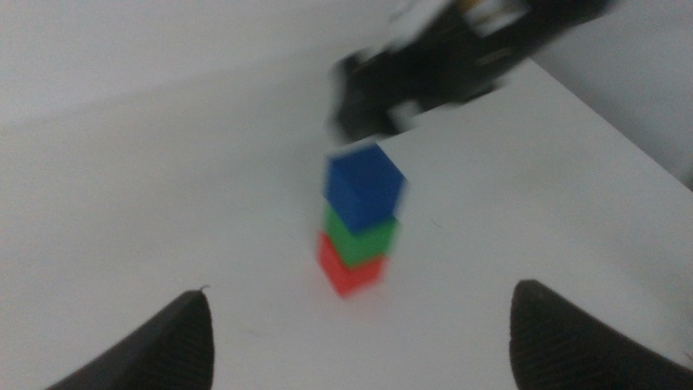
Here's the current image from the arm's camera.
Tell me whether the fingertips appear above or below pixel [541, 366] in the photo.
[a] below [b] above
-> [b] above
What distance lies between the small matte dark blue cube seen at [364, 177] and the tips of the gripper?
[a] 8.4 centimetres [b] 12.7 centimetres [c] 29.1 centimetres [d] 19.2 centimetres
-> [c] 29.1 centimetres
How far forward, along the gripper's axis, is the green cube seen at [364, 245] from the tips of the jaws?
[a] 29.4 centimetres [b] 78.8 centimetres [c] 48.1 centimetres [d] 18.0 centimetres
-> [a] 29.4 centimetres
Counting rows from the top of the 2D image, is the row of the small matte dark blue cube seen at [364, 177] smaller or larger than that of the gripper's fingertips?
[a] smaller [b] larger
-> [a] smaller
